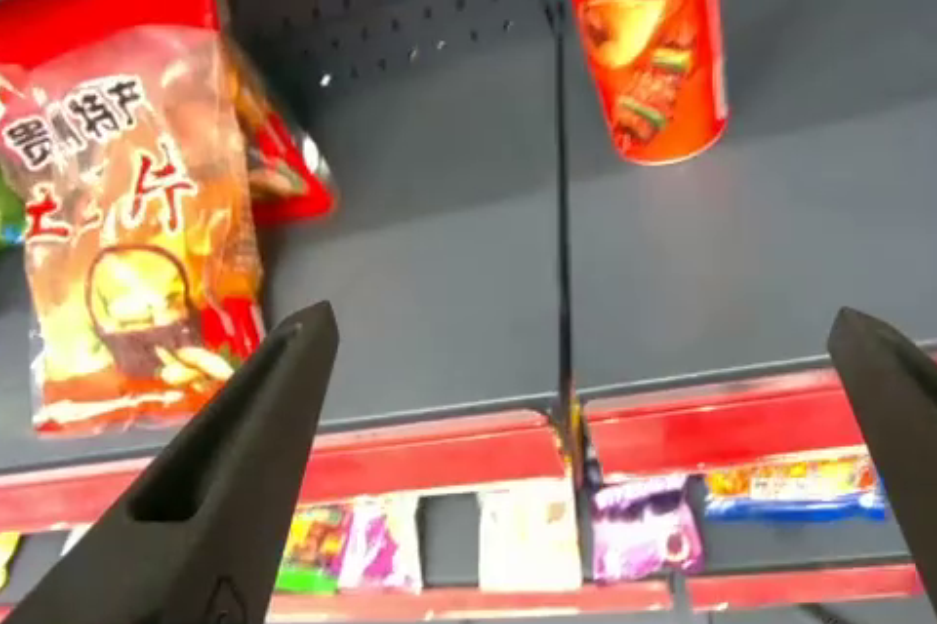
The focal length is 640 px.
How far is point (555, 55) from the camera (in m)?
0.421
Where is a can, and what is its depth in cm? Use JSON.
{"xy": [651, 34], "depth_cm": 28.9}
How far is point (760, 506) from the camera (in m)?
0.608
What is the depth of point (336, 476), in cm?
34.1
